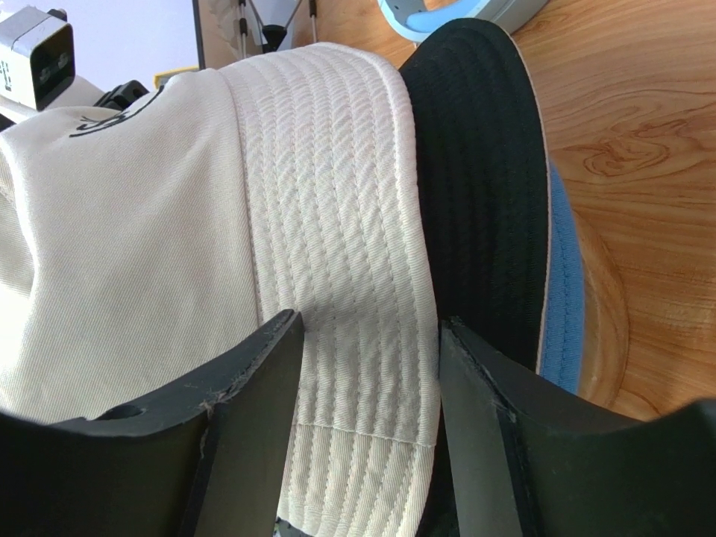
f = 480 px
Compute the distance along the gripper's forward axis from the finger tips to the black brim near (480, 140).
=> 0.037 meters
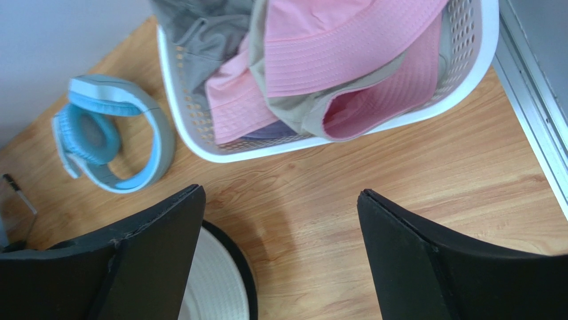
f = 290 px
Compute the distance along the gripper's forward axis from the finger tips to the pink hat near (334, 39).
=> 0.206 meters
